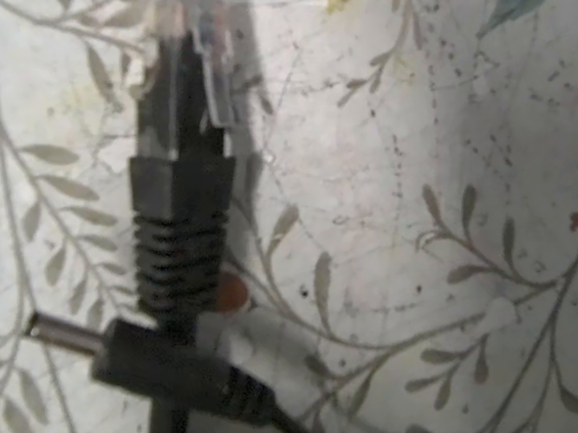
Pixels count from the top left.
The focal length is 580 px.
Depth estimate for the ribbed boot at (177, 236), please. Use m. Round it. About 0.09 m.
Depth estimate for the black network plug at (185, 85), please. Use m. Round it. About 0.09 m.
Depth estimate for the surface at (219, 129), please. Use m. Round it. About 0.09 m.
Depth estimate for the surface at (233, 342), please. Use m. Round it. About 0.11 m.
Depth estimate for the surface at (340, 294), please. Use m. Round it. About 0.11 m.
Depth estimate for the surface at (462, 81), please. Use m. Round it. About 0.10 m.
